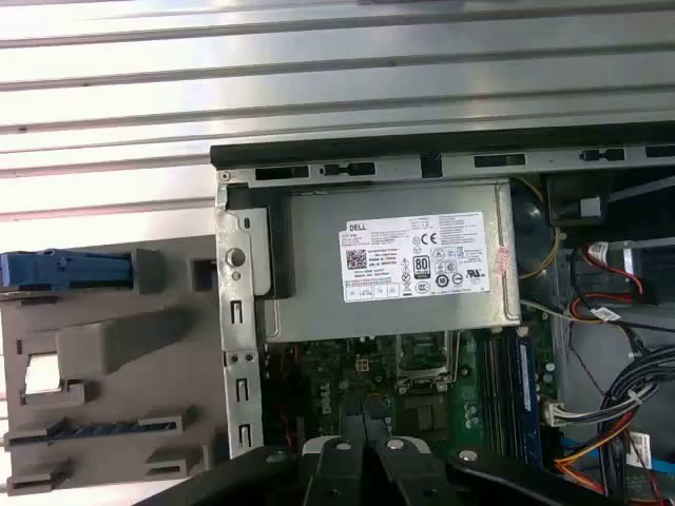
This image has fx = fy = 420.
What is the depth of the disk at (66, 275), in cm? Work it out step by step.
Actual size ≈ 2.4 cm
Endpoints: (66, 250), (66, 290)
Size in pixels = 290 - 250 = 40 px
Distance = focal length * actual size / size in pixels = 420 * 2.4 / 40 = 25.2 cm
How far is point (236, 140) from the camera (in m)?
0.382
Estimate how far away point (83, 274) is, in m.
0.269
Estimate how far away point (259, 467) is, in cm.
10.3
